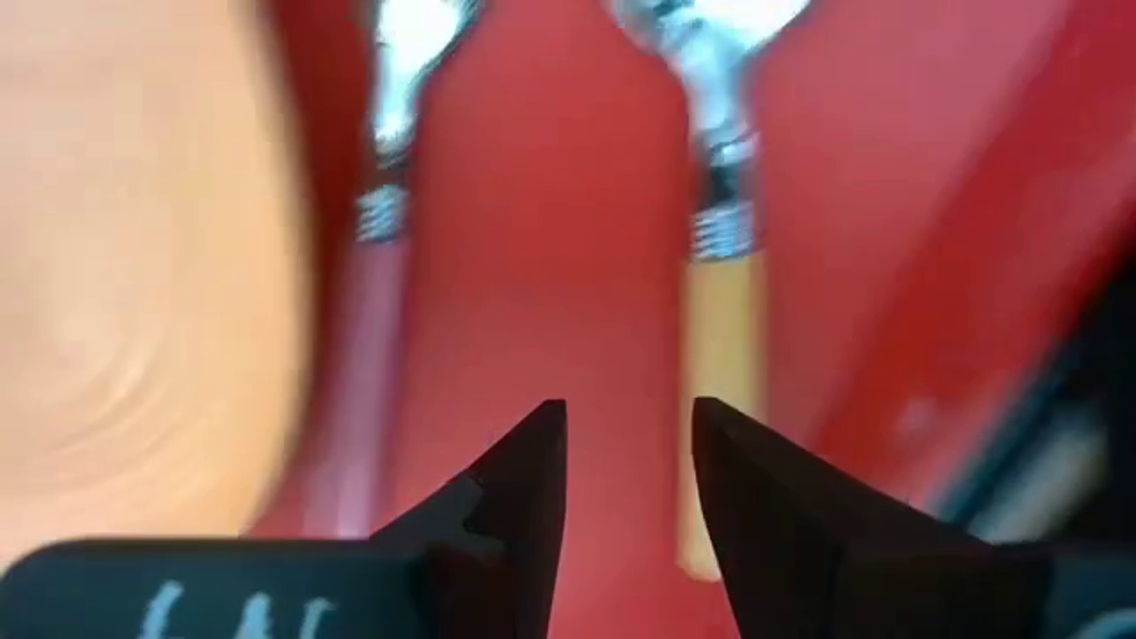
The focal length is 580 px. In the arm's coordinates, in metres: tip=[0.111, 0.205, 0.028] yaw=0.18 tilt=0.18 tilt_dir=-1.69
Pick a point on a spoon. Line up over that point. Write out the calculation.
Spoon: pixel (721, 329)
Where the gripper would land: (625, 346)
Gap right in the picture ≈ 0.020 m
Gap up in the picture ≈ 0.009 m
Picture right, in the arm's axes = (cos(yaw), sin(yaw)) = (cos(0.18), sin(0.18)) = (0.984, 0.179)
Picture up, in the arm's axes = (-sin(yaw), cos(yaw)) = (-0.179, 0.984)
Move = gap right * picture right + gap up * picture up = 0.020 * (0.984, 0.179) + 0.009 * (-0.179, 0.984) = (0.018, 0.012) m
New position = tip + move = (0.111, 0.205) + (0.018, 0.012) = (0.129, 0.217) m
Distance to move = sqrt(0.018^2 + 0.012^2) = 0.022 m
Lined up before the move (within 0.02 m)? 0.022 >= 0.02, so no
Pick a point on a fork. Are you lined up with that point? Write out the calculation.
Fork: pixel (362, 338)
Where the gripper would land: (625, 346)
Gap right in the picture ≈ -0.059 m
Gap up in the picture ≈ 0.003 m
Picture right, in the arm's axes = (cos(yaw), sin(yaw)) = (cos(0.18), sin(0.18)) = (0.984, 0.179)
Picture up, in the arm's axes = (-sin(yaw), cos(yaw)) = (-0.179, 0.984)
Move = gap right * picture right + gap up * picture up = -0.059 * (0.984, 0.179) + 0.003 * (-0.179, 0.984) = (-0.059, -0.008) m
New position = tip + move = (0.111, 0.205) + (-0.059, -0.008) = (0.052, 0.197) m
Distance to move = sqrt((-0.059)^2 + (-0.008)^2) = 0.060 m
Lined up (within 0.02 m)? 0.060 >= 0.02, so no
